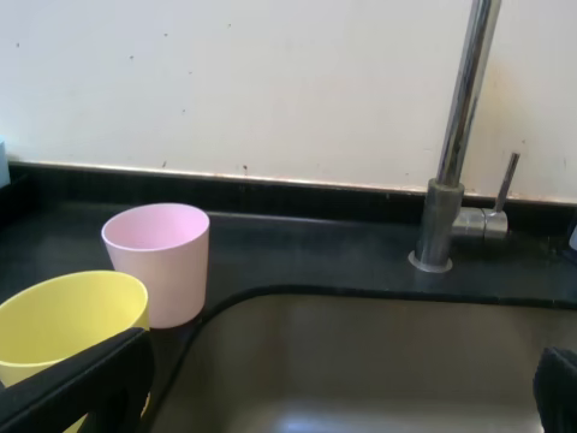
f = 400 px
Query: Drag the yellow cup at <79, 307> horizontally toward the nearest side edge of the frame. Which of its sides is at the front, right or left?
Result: Left
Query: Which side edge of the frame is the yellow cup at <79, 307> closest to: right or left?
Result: Left
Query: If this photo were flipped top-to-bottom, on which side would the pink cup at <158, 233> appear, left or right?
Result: Left
